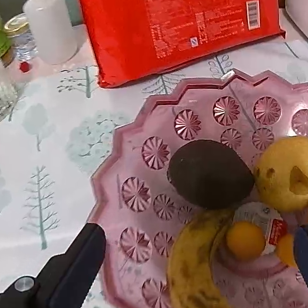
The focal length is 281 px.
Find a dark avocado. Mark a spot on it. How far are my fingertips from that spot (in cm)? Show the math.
Where the fingertips would meet: at (195, 227), depth ~ 13.1 cm
Dark avocado: at (209, 173), depth ~ 22.2 cm
Ahead = object depth - fingertip depth = 22.2 - 13.1 = 9.1 cm
Right of the fingertips ~ 1.1 cm
Down from the fingertips ~ -1.9 cm
Total distance = sqrt(ahead**2 + right**2 + down**2) = sqrt(9.1**2 + 1.1**2 + (-1.9)**2) = 9.4 cm
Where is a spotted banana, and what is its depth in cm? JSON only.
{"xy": [202, 292], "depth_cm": 16.9}
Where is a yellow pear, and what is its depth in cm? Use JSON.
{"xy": [291, 171], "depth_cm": 22.9}
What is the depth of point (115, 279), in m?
0.168
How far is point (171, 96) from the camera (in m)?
0.252
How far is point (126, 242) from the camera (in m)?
0.197
